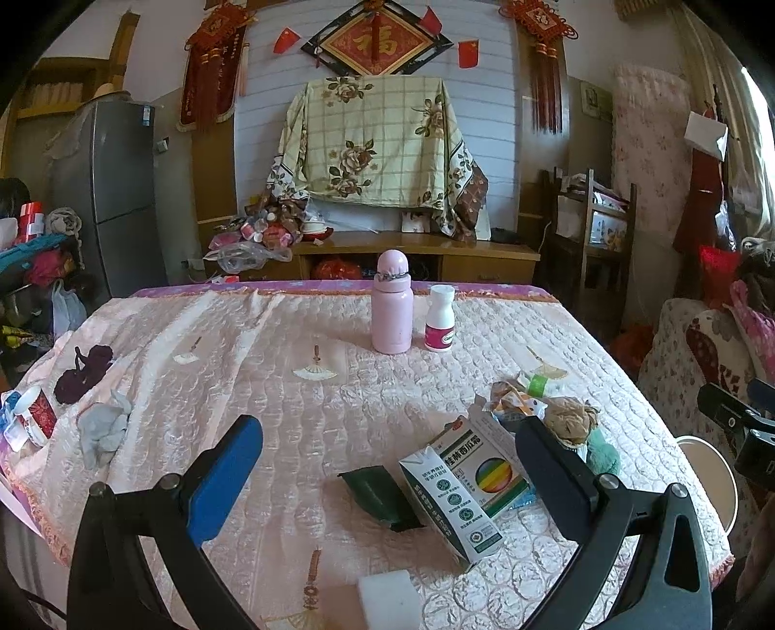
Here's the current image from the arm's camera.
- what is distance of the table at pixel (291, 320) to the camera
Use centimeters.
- 59.1 cm
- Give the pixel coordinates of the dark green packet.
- (380, 497)
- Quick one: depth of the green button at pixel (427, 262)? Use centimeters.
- No green button in view, so I can't say.
